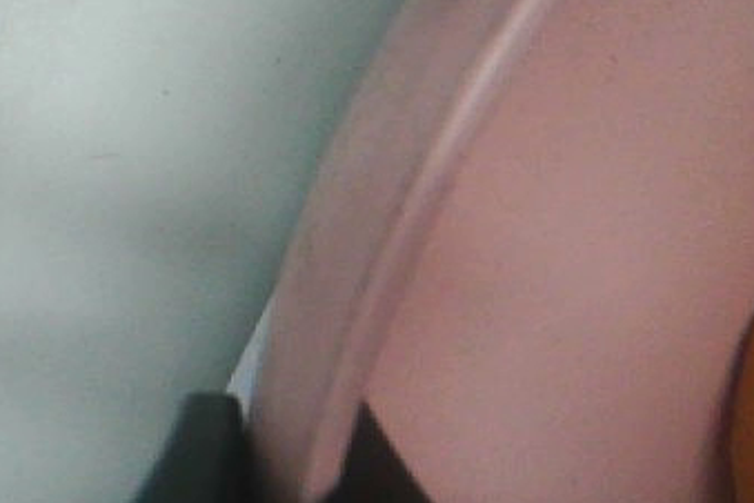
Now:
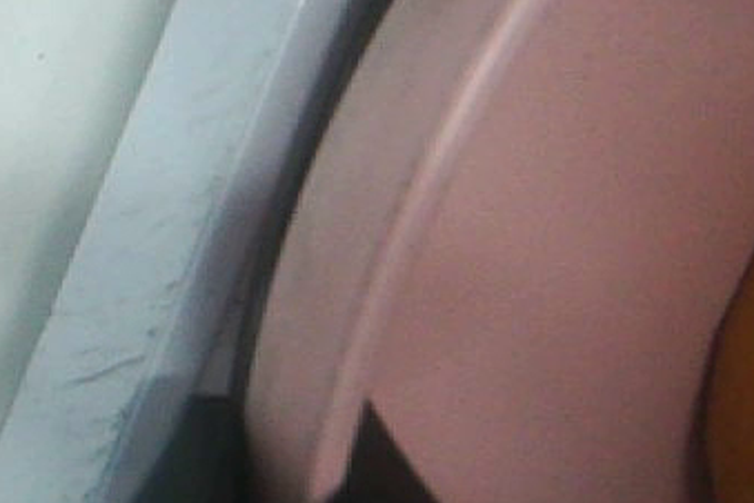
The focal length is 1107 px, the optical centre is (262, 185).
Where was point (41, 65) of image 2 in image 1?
[280, 68]
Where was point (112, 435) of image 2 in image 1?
hidden
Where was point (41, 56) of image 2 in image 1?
[280, 61]
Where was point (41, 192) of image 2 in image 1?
[268, 179]
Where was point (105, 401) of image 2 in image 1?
hidden
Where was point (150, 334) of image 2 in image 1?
hidden
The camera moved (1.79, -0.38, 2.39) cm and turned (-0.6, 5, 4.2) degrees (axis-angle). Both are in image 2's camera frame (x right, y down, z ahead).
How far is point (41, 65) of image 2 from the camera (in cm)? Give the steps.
Same point in image 1: (280, 68)
Lens distortion: small
Without the rotation = (280, 68) rotated by (0.6, -5, -4.2) degrees = (174, 58)
Disparity in x = 174 - 41 = 133 px
Pixels from centre = 174 - 262 = -88 px
Depth = (focal length × move right - pixels from centre × move ahead) / disparity = (1107 × 1.79 - (-88) × 2.39) / 133 = (1981.53 - (-210.32)) / 133 = 2191.85 / 133 = 16.5 cm
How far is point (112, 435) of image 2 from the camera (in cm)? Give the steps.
Same point in image 1: hidden, so can't triangulate
Depth by eye ≈ 13.2 cm
